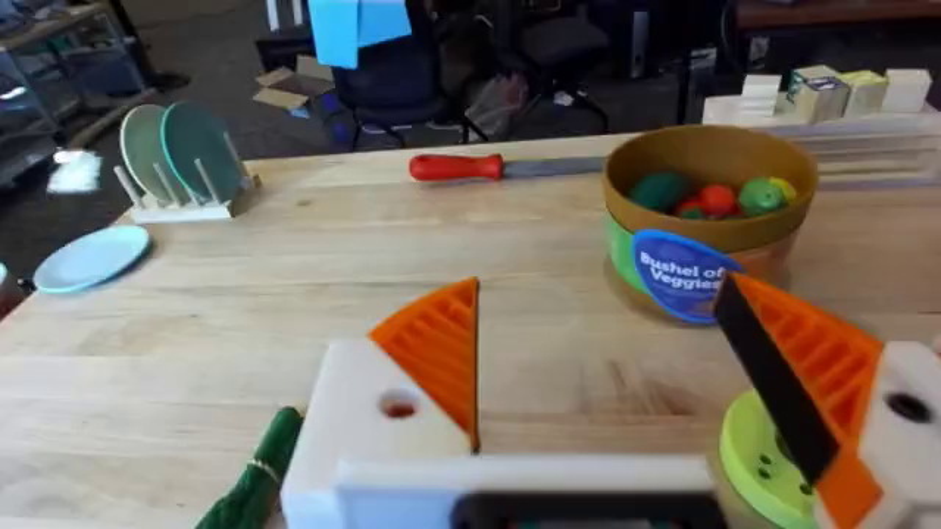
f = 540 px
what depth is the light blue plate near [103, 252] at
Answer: About 59.4 cm
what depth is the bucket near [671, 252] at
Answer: About 34.6 cm
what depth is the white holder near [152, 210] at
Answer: About 63.7 cm
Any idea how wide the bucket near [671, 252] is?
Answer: About 12.4 cm
